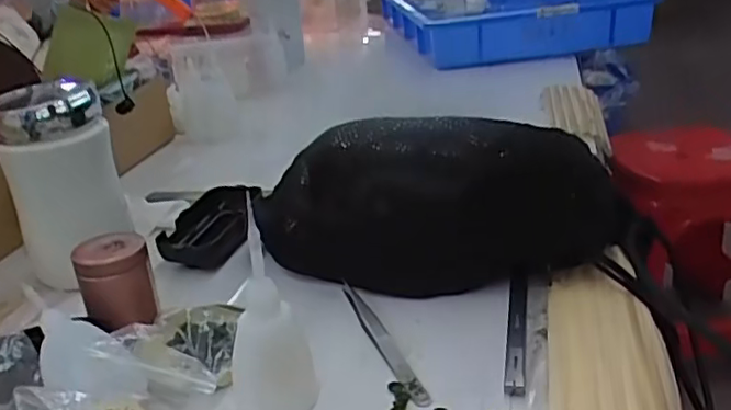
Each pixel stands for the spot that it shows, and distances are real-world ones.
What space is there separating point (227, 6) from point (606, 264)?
884 mm

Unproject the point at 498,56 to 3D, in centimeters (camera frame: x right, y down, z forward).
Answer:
(20.8, -23.2, 107.1)

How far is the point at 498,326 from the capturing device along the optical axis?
0.424m

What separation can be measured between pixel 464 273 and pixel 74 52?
43.4 centimetres

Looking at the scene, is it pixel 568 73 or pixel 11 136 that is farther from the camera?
pixel 568 73

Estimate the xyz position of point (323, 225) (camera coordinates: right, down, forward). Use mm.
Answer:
(-30, 14, 485)

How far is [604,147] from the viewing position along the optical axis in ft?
2.363

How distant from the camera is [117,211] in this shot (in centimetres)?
52.2

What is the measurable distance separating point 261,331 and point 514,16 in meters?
0.860

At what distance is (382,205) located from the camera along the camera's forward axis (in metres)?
0.466

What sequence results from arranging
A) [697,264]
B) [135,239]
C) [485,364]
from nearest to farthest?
[485,364] → [135,239] → [697,264]

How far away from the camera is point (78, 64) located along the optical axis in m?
0.667

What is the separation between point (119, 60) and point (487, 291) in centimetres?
44.5

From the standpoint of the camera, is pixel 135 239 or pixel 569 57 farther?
pixel 569 57

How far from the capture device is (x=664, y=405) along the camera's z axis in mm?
363

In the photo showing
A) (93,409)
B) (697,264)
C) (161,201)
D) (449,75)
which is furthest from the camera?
(697,264)

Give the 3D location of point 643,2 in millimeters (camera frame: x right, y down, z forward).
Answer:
(441, -321, 1091)

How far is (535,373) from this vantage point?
38.5cm

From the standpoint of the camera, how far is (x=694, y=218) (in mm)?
1390

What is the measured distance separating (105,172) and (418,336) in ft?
0.847

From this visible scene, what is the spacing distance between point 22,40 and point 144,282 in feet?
1.689

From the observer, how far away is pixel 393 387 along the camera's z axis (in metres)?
0.387
